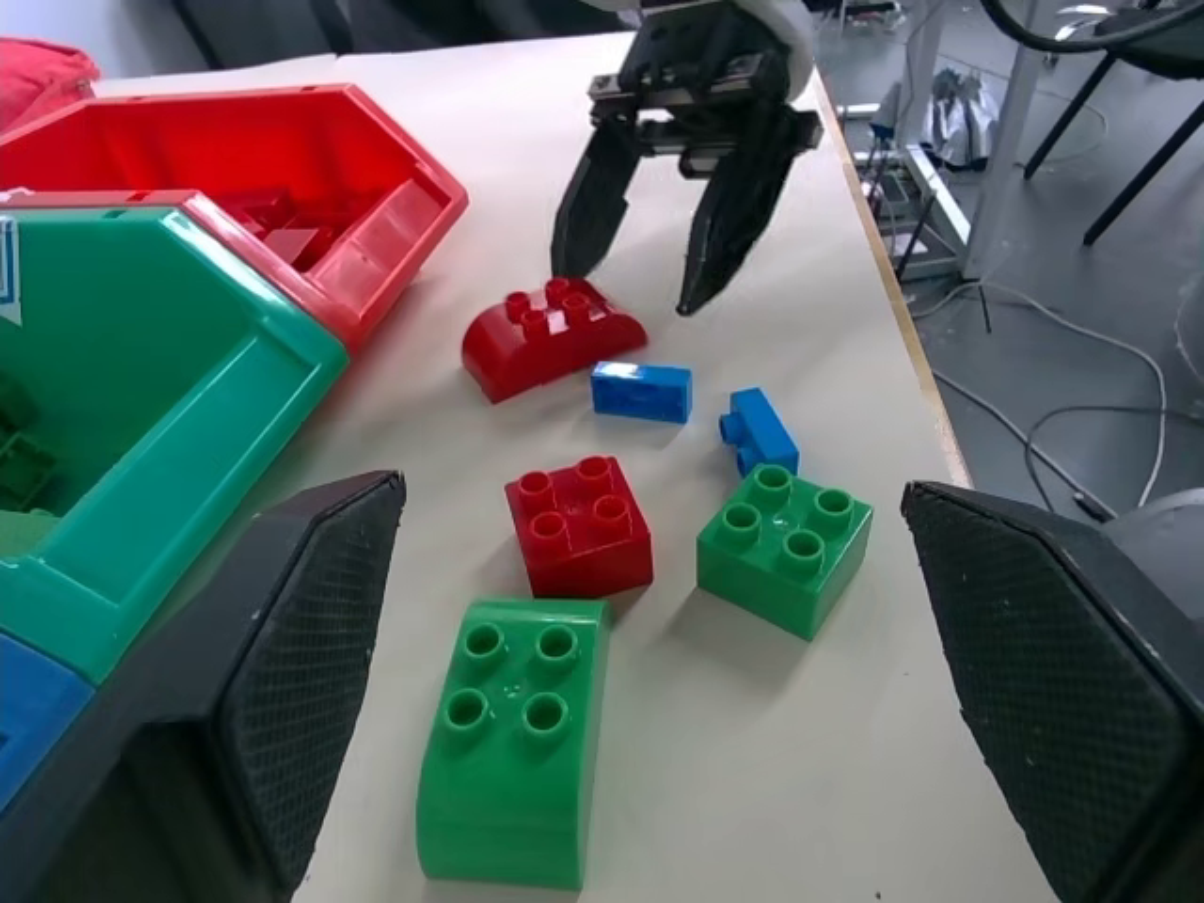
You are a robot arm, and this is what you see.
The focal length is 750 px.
Find the true width of the green block @ 783,546. A rough figure will do. Reply in plain English.
The real-world width of the green block @ 783,546 is close to 36 mm.

